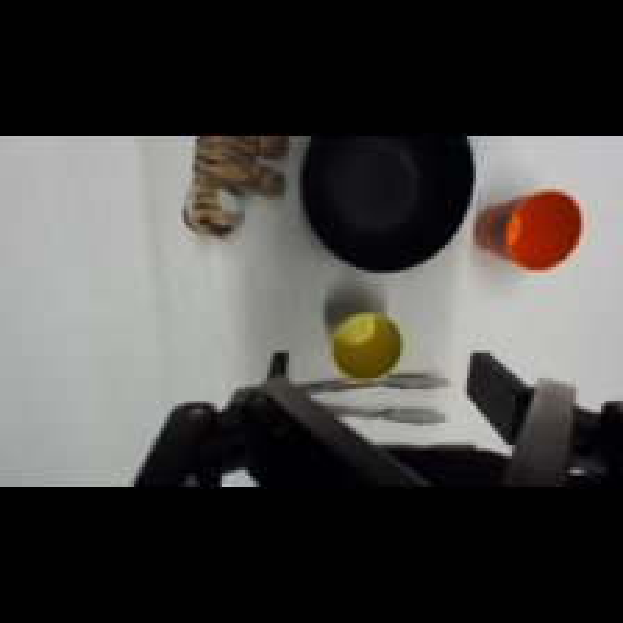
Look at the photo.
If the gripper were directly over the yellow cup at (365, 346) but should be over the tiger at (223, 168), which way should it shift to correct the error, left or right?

left

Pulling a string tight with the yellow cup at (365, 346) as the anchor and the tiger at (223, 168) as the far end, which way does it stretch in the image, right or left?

left

